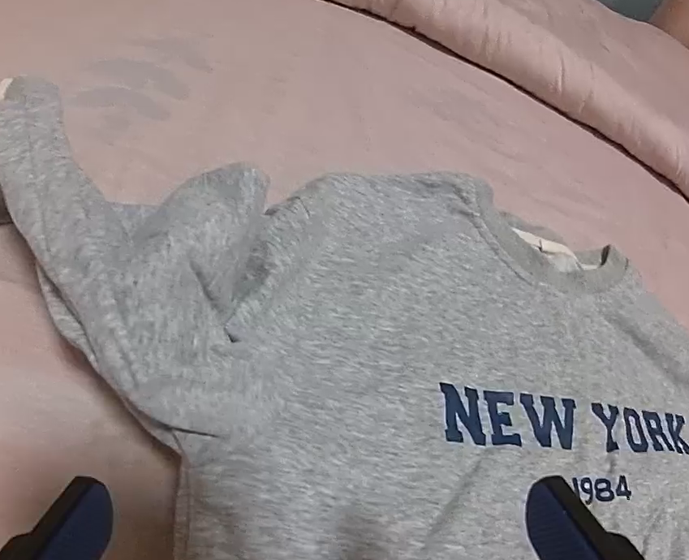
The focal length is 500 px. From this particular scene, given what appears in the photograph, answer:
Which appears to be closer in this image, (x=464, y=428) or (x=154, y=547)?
(x=154, y=547)

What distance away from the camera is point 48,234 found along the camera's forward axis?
157 millimetres

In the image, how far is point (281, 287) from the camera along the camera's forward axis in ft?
0.806

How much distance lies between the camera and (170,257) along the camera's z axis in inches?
7.33

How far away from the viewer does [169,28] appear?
1.274 ft

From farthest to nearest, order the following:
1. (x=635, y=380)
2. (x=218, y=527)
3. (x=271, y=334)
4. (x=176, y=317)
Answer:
(x=635, y=380) > (x=271, y=334) > (x=176, y=317) > (x=218, y=527)

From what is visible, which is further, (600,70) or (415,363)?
(600,70)

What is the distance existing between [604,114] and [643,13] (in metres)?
0.905

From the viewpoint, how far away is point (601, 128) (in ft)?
1.801

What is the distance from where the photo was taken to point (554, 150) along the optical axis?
19.01 inches

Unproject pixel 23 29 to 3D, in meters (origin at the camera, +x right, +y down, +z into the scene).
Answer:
(-0.275, -0.233, 0.336)

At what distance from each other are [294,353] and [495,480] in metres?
0.117

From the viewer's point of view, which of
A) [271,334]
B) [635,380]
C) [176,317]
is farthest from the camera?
[635,380]

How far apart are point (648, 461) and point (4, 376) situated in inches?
14.41

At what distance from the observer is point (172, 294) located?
0.597 feet

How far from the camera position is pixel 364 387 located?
0.768 feet

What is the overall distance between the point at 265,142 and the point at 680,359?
1.148 feet

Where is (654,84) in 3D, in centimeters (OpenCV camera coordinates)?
(53.8, -35.8, 70.8)

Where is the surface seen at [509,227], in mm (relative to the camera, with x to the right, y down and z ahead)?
(115, -38, 337)

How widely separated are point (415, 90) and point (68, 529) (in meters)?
0.452

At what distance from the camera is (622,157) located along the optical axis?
55.5 centimetres

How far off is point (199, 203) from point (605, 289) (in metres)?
0.293

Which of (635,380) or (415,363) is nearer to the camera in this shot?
(415,363)
